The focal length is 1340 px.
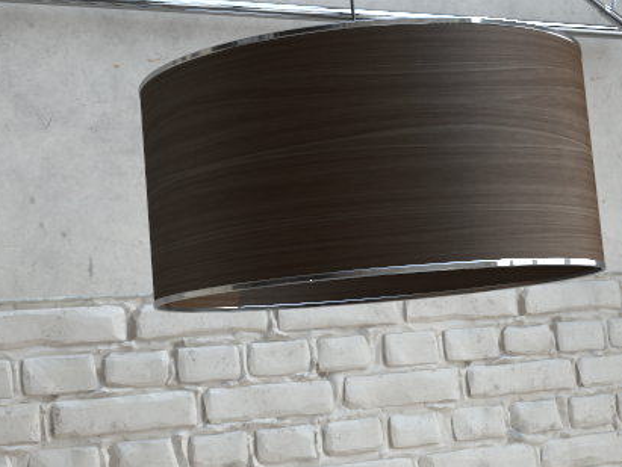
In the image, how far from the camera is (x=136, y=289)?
228 cm

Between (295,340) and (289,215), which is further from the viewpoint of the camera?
(295,340)

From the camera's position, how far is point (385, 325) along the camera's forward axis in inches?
98.9

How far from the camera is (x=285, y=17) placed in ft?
8.00

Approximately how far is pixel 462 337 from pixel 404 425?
21 centimetres

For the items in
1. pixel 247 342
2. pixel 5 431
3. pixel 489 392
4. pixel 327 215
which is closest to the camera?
pixel 327 215

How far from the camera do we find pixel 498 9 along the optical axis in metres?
2.73

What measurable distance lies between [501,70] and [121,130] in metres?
1.01

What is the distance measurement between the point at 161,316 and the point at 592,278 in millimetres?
960

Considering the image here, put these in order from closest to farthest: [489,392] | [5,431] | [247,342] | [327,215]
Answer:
[327,215] < [5,431] < [247,342] < [489,392]

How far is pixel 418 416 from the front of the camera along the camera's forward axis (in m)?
2.52

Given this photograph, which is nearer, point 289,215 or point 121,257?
point 289,215

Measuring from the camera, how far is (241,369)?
2.35 m

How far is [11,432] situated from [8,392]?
0.07 meters

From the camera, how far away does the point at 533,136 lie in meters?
1.47

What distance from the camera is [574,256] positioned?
1490 mm

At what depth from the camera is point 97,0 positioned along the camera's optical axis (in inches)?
89.0

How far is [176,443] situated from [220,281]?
89 cm

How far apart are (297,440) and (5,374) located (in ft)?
1.77

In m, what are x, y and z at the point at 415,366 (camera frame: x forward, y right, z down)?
(2.53, 0.20, 0.25)

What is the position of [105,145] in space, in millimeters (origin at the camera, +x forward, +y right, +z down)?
(2288, -352, -150)

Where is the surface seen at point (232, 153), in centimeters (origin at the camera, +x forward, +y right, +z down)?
(145, -9, -9)
